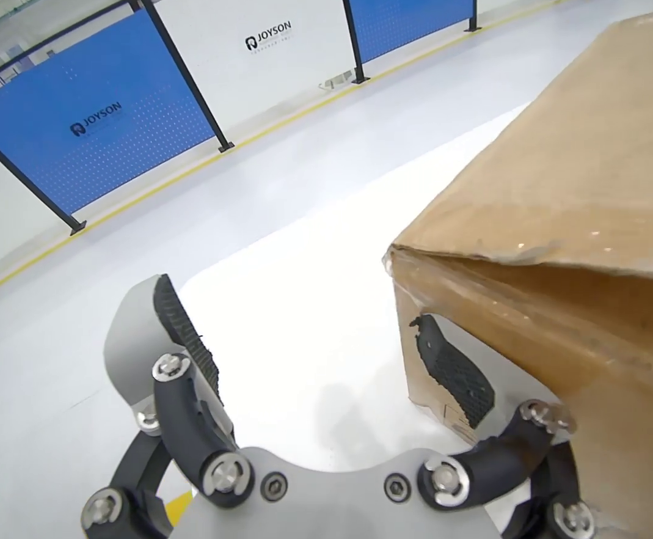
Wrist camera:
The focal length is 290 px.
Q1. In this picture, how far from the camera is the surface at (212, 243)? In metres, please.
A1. approx. 1.666 metres

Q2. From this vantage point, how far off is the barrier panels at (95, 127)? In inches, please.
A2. approx. 82.4 inches

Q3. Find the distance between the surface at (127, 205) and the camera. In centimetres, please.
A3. approx. 235.6 centimetres

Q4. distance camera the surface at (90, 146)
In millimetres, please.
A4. approx. 2133 millimetres

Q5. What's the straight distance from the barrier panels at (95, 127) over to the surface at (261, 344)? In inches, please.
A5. approx. 103.9 inches

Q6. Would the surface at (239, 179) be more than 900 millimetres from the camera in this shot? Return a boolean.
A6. true

